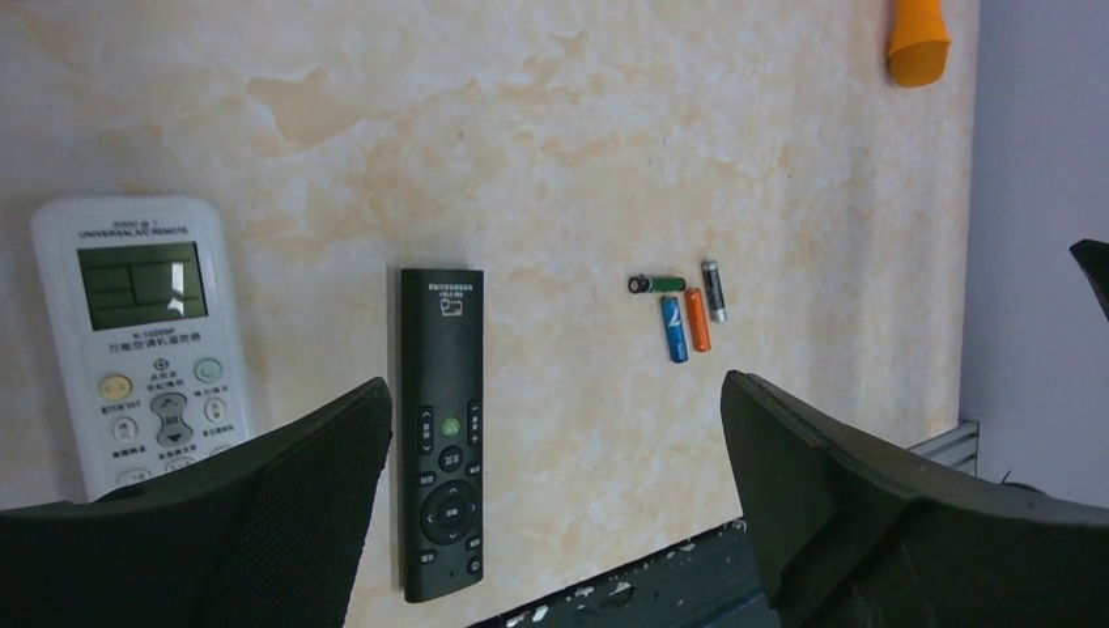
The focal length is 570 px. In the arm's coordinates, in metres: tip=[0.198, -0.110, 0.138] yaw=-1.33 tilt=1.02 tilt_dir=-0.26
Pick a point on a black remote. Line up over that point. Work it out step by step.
Black remote: at (441, 411)
Spot straight below the gripper: (386, 352)
Error right in the picture: about 0.019 m
Error up in the picture: about -0.026 m
Picture right, in the arm's axes = (cos(yaw), sin(yaw)) = (cos(-1.33), sin(-1.33)) = (0.238, -0.971)
Picture up, in the arm's axes = (-sin(yaw), cos(yaw)) = (0.971, 0.238)
Move = error right * picture right + error up * picture up = 0.019 * (0.238, -0.971) + (-0.026) * (0.971, 0.238) = (-0.021, -0.025) m
Target = tip + move = (0.198, -0.110) + (-0.021, -0.025) = (0.177, -0.135) m
Length of the move = sqrt((-0.021)^2 + (-0.025)^2) = 0.033 m
Lined up before moving (within 0.02 m)? 0.033 >= 0.02, so no
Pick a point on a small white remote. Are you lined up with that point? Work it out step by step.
Small white remote: at (128, 251)
Spot straight below the gripper: (386, 352)
Error right in the picture: about -0.092 m
Error up in the picture: about 0.038 m
Picture right, in the arm's axes = (cos(yaw), sin(yaw)) = (cos(-1.33), sin(-1.33)) = (0.238, -0.971)
Picture up, in the arm's axes = (-sin(yaw), cos(yaw)) = (0.971, 0.238)
Move = error right * picture right + error up * picture up = -0.092 * (0.238, -0.971) + 0.038 * (0.971, 0.238) = (0.015, 0.098) m
Target = tip + move = (0.198, -0.110) + (0.015, 0.098) = (0.213, -0.012) m
Length of the move = sqrt(0.015^2 + 0.098^2) = 0.099 m
Lined up (within 0.02 m)? 0.099 >= 0.02, so no
